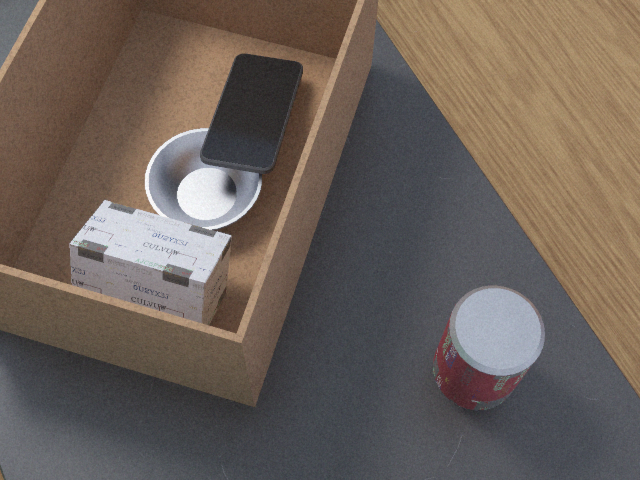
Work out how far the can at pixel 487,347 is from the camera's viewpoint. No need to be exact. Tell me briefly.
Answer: I'd say 0.68 metres.
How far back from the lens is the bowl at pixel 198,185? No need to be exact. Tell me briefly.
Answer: 0.85 metres.
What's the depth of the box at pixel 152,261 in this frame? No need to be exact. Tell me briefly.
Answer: That's 0.73 metres.
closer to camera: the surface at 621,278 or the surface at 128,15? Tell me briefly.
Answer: I'd say the surface at 128,15.
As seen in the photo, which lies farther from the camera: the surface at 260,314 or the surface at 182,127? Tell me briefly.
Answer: The surface at 182,127, by depth.
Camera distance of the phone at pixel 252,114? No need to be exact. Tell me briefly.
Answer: Its depth is about 0.84 metres.
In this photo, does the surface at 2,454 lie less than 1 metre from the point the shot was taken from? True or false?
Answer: True
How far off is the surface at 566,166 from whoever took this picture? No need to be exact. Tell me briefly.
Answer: 1.65 metres from the camera.
